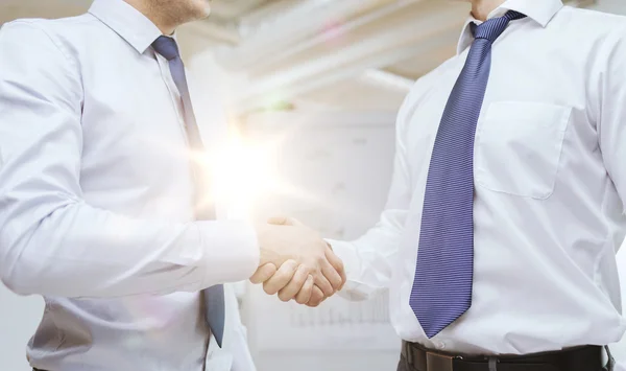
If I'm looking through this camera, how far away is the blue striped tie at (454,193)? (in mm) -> Roughly 1226 mm from the viewpoint.
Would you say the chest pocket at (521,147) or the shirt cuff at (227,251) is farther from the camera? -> The chest pocket is further.
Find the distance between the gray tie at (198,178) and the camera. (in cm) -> It's about 119.2 cm away.
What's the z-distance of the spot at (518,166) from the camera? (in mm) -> 1210 mm, roughly.
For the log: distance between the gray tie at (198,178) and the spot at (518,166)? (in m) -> Somewhere around 0.478 m.
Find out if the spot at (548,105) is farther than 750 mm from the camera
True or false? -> true
